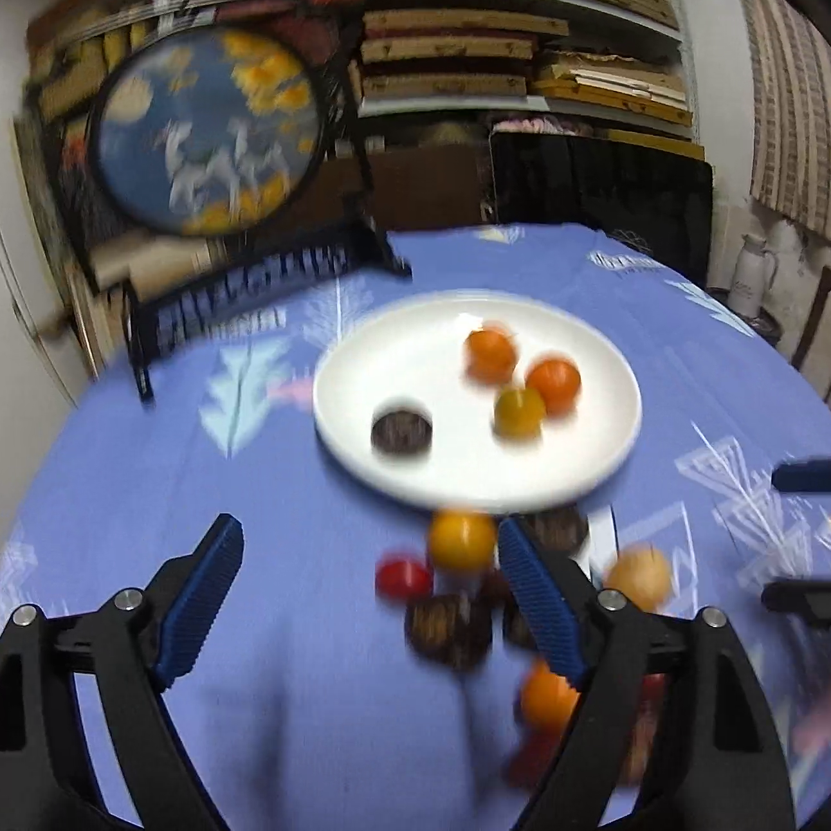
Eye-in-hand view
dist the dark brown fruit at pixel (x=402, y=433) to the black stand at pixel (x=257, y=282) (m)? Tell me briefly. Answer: roughly 0.339 meters
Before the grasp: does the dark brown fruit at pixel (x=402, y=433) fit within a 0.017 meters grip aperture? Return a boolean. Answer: false
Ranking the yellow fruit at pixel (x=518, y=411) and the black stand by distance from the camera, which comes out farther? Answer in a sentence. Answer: My answer is the black stand.
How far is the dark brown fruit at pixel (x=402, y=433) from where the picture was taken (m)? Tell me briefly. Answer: Around 0.258 meters.
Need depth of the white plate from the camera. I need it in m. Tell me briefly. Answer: 0.259 meters or so.
